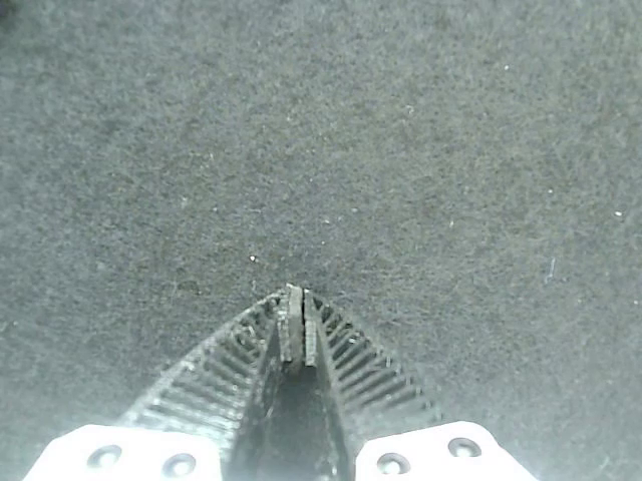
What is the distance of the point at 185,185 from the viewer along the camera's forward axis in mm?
125

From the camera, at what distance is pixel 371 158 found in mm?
122

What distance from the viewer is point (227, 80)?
121 millimetres

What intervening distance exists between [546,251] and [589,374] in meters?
0.037

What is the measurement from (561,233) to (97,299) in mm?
128

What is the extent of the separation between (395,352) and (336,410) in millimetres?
48

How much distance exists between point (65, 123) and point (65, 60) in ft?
0.054

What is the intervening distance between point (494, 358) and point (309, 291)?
54mm

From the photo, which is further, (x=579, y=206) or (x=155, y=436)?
(x=579, y=206)

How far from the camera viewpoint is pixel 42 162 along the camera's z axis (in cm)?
12.5

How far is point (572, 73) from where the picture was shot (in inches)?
4.62

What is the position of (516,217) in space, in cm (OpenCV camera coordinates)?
(5.3, -0.4, 12.2)

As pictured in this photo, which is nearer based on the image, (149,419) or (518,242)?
(149,419)

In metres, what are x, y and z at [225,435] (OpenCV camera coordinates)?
(-0.015, 0.033, 0.075)

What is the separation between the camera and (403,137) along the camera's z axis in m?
0.121

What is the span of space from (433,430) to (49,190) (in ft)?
0.376

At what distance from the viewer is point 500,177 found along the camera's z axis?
0.397ft

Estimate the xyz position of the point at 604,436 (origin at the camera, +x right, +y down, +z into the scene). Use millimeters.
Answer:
(80, 57, 127)

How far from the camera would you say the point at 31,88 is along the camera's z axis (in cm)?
12.3

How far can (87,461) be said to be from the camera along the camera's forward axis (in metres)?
0.066

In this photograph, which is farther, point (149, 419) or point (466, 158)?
point (466, 158)
